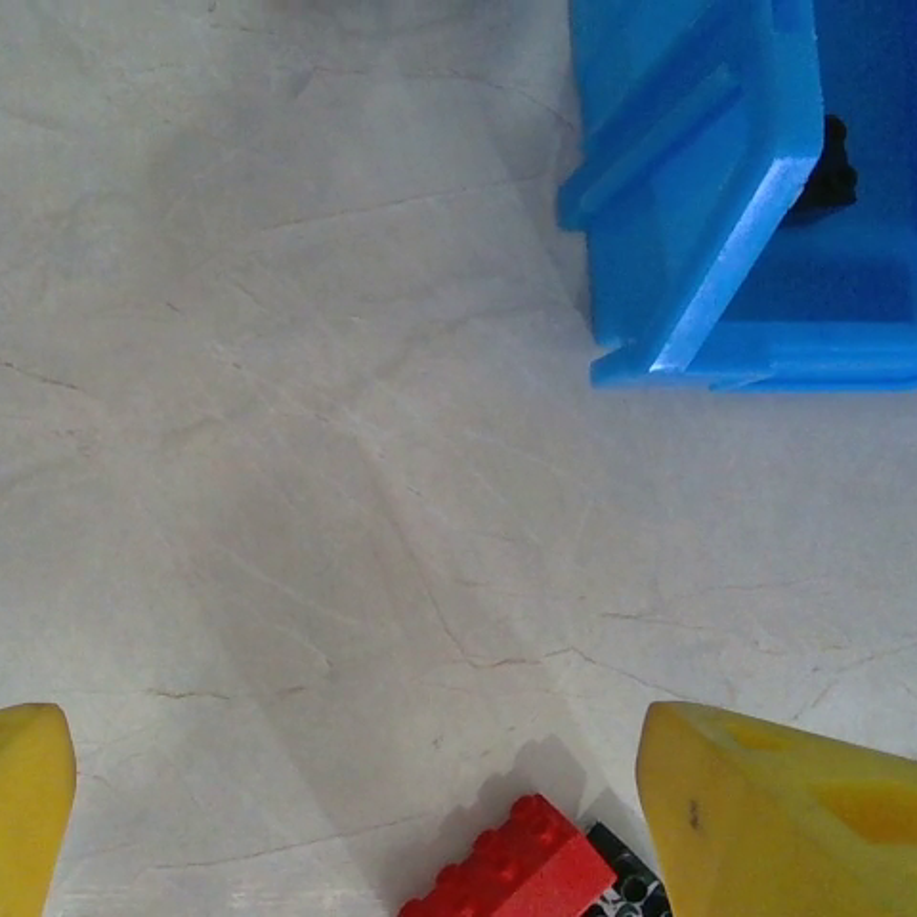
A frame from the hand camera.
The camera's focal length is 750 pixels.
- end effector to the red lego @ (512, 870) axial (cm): 7.6
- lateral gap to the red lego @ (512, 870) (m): right: 0.048
